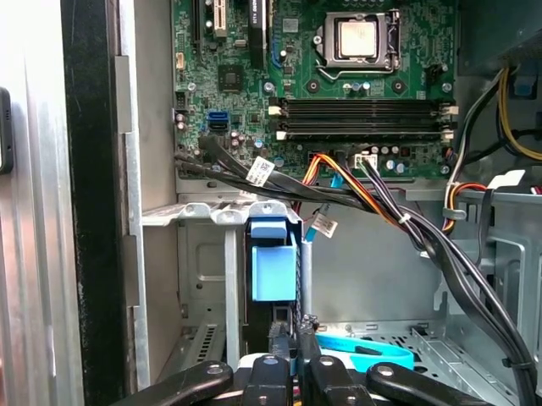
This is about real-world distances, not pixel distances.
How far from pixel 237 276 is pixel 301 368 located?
0.058 m

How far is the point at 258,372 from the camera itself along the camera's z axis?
100 mm

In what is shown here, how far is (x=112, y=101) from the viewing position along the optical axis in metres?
0.136

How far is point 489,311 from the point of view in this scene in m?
0.209

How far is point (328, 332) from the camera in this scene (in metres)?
0.318

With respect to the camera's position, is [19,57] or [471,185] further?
[19,57]

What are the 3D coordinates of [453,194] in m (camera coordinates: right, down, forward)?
(0.154, -0.010, 0.281)

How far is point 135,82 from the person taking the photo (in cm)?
14.1

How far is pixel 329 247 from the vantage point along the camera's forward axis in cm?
32.2

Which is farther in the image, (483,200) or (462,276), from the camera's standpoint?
(483,200)

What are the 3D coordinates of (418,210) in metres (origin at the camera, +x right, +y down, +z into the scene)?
(0.139, 0.003, 0.314)

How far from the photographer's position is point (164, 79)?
264 millimetres

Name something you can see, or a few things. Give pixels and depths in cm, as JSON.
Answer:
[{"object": "motherboard", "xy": [339, 75], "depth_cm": 28.8}, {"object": "drive cage", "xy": [211, 216], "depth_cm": 15.6}]

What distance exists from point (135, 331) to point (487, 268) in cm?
31.1

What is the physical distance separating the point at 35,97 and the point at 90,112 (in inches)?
8.82

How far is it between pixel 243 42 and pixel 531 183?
0.289 m

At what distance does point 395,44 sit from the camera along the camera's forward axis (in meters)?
0.287
